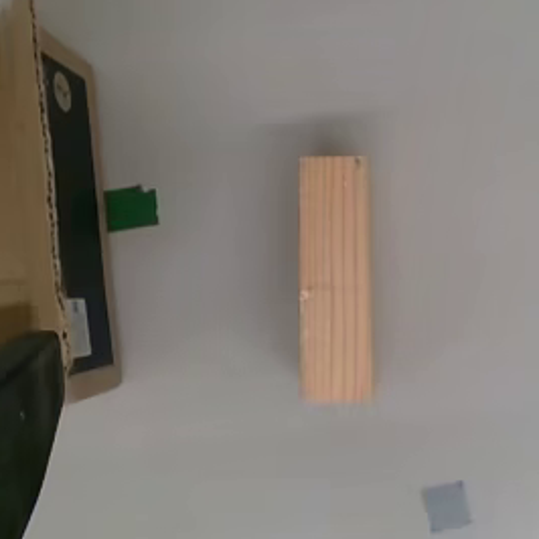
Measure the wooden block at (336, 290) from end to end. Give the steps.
Real size ≈ 12.5 cm
Endpoints: (336, 157), (336, 402)
Apparent size = 402 - 157 = 245 px
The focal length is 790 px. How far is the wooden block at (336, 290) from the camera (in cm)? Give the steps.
Distance = focal length × real size / apparent size = 790 × 12.5 / 245 = 40.3 cm
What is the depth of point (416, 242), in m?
0.454
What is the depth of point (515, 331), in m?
0.443
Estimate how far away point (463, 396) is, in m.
0.445
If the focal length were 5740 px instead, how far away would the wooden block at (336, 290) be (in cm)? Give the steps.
Distance = focal length × real size / apparent size = 5740 × 12.5 / 245 = 292.9 cm
